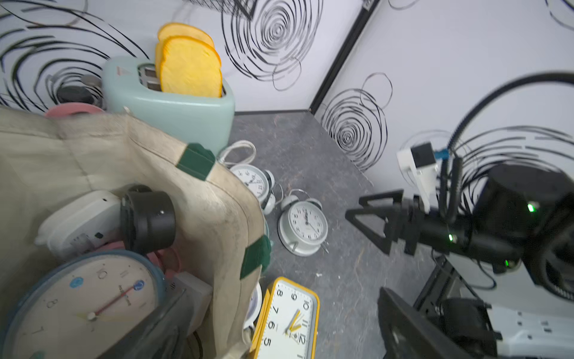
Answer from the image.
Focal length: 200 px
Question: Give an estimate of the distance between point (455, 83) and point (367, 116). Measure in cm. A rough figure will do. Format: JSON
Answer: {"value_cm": 26}

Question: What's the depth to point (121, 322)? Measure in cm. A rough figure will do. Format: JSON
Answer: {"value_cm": 20}

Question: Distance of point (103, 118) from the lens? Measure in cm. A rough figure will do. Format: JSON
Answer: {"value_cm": 21}

